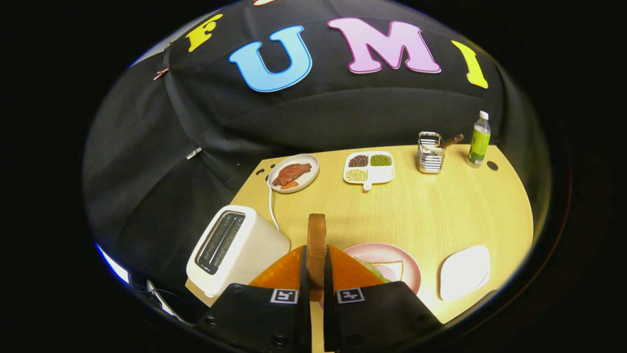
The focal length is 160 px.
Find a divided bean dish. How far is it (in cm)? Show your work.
Position in the image: (369, 167)
Edges: (343, 172), (395, 169)
Span in the image = sqrt((395 - 343)**2 + (172 - 169)**2) = 52 px
Real span ~ 16.1 cm
Depth = focal length * real span / span in the image = 160 * 16.1 / 52 = 49.5 cm
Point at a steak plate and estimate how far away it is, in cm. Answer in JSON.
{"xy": [293, 172], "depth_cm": 58.5}
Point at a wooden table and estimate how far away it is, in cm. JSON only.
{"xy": [416, 211], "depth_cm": 33.0}
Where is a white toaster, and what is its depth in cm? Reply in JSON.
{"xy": [235, 250], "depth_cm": 20.5}
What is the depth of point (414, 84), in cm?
38.7
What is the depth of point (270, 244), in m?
0.271
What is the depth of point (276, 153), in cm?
78.0
